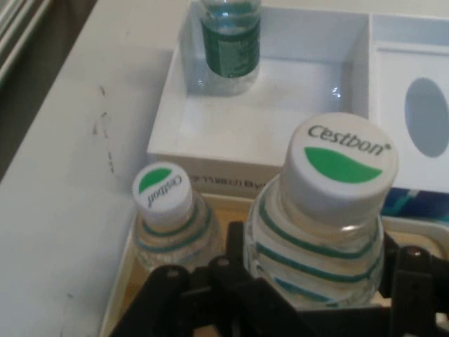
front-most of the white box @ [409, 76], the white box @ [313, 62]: The white box @ [409, 76].
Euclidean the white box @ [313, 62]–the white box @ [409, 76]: 5.2 in.
